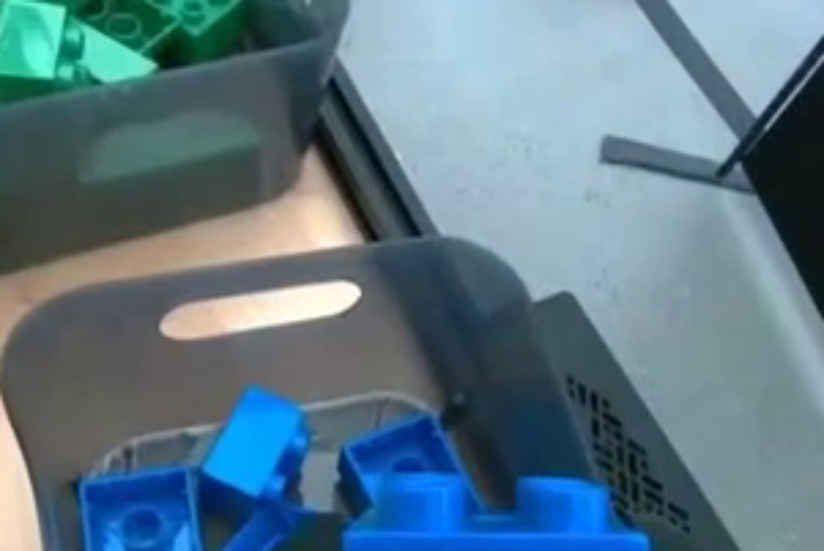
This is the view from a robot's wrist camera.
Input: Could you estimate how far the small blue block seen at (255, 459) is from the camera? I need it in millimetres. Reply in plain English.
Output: Somewhere near 263 mm.
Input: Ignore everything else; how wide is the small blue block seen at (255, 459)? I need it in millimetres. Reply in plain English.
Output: I'd say 26 mm.
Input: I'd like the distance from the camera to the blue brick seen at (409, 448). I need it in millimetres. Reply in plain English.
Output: The camera is 284 mm from the blue brick seen at (409, 448).
